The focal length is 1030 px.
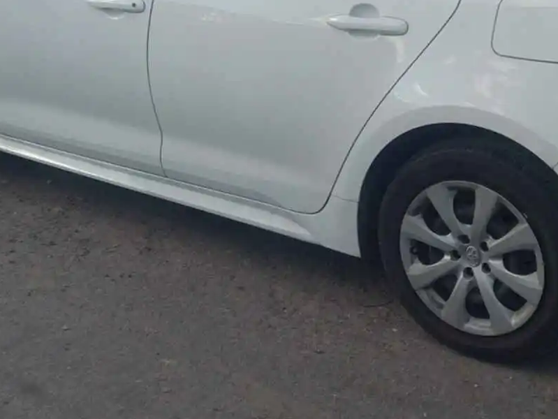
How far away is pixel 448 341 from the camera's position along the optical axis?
11.0ft

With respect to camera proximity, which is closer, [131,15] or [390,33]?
[390,33]

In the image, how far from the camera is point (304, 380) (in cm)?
328

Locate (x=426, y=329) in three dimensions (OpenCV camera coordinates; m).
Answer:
(0.49, 0.40, 3.42)

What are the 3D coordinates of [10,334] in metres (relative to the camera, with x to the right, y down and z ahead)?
(-0.89, 0.41, 3.62)

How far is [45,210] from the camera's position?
461cm

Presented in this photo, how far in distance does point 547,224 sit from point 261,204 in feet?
3.78

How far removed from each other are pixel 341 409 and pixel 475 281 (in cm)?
57

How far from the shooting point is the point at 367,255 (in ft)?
11.7

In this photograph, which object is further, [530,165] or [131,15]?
[131,15]

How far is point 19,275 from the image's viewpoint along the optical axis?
402 cm

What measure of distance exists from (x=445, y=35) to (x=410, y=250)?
719 millimetres

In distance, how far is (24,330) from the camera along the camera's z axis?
363 cm

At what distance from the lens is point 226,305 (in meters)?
3.75

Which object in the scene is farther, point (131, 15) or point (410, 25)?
point (131, 15)

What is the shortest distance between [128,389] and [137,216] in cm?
135

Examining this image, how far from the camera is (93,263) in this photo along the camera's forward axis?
4095mm

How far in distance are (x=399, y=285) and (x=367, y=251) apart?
7.5 inches

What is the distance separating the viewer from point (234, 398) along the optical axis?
10.5ft

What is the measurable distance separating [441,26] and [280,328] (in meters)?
1.19

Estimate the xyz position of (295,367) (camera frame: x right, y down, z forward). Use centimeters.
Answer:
(6, 50, 335)
